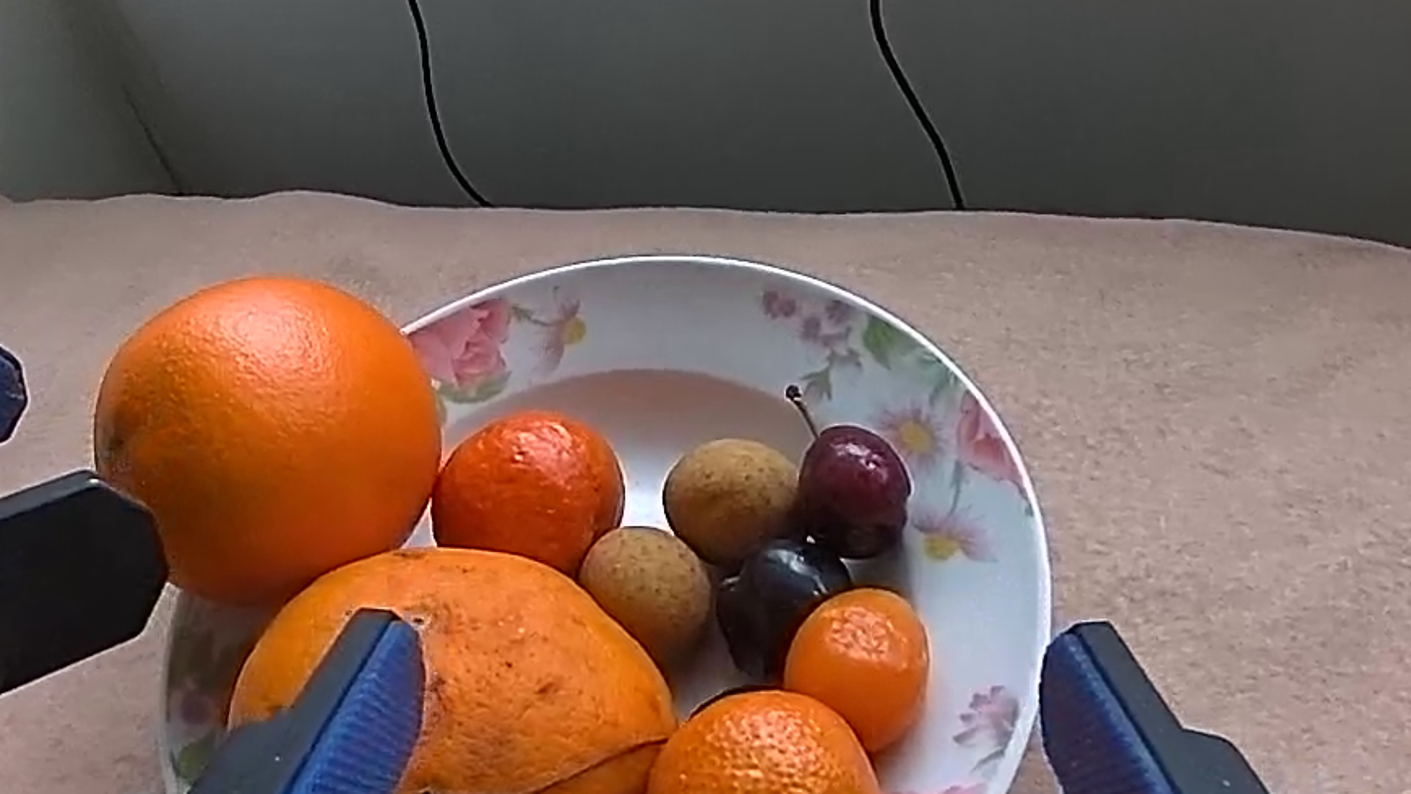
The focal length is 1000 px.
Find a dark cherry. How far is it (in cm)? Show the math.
Pixel: (856, 491)
Endpoints: (799, 474), (906, 470)
Apparent span = √((906 − 799)² + (474 − 470)²) = 107 px
True span ≈ 2.0 cm
Depth = focal length × true span ÷ apparent span = 1000 × 2.0 ÷ 107 = 18.7 cm
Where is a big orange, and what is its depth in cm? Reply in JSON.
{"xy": [270, 418], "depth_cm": 15.5}
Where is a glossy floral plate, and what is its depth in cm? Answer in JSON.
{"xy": [656, 351], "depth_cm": 23.5}
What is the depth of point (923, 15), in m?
0.380
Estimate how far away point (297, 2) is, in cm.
45.4
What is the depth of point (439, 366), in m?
0.238
